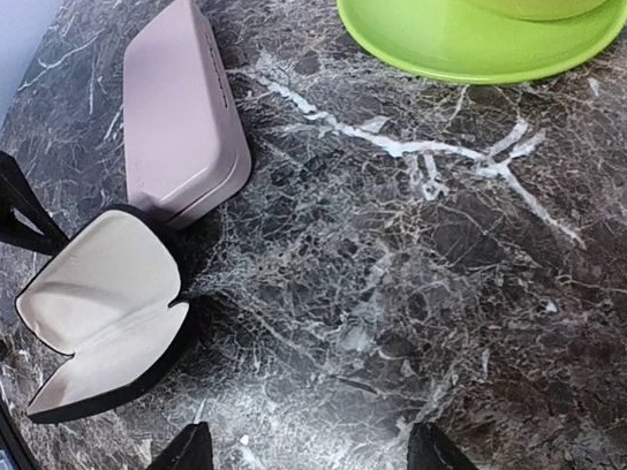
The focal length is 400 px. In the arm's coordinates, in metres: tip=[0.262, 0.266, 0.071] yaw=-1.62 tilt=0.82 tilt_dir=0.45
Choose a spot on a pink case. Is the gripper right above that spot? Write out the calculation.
Pink case: at (187, 153)
Where the gripper would land: (380, 407)
Offset right in the picture ≈ -0.083 m
Offset up in the picture ≈ 0.116 m
Picture right, in the arm's axes = (cos(yaw), sin(yaw)) = (cos(-1.62), sin(-1.62)) = (-0.049, -0.999)
Picture up, in the arm's axes = (-sin(yaw), cos(yaw)) = (0.999, -0.049)
Move = offset right * picture right + offset up * picture up = -0.083 * (-0.049, -0.999) + 0.116 * (0.999, -0.049) = (0.120, 0.077) m
Goal = tip + move = (0.262, 0.266) + (0.120, 0.077) = (0.382, 0.343) m
Length of the move = sqrt(0.120^2 + 0.077^2) = 0.143 m
Lined up (within 0.02 m)? 0.143 >= 0.02, so no
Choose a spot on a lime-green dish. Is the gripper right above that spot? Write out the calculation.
Lime-green dish: at (400, 12)
Where the gripper would land: (380, 407)
Offset right in the picture ≈ 0.026 m
Offset up in the picture ≈ 0.183 m
Picture right, in the arm's axes = (cos(yaw), sin(yaw)) = (cos(-1.62), sin(-1.62)) = (-0.049, -0.999)
Picture up, in the arm's axes = (-sin(yaw), cos(yaw)) = (0.999, -0.049)
Move = offset right * picture right + offset up * picture up = 0.026 * (-0.049, -0.999) + 0.183 * (0.999, -0.049) = (0.182, -0.035) m
Goal = tip + move = (0.262, 0.266) + (0.182, -0.035) = (0.444, 0.231) m
Length of the move = sqrt(0.182^2 + (-0.035)^2) = 0.185 m
Lined up (within 0.02 m)? 0.185 >= 0.02, so no
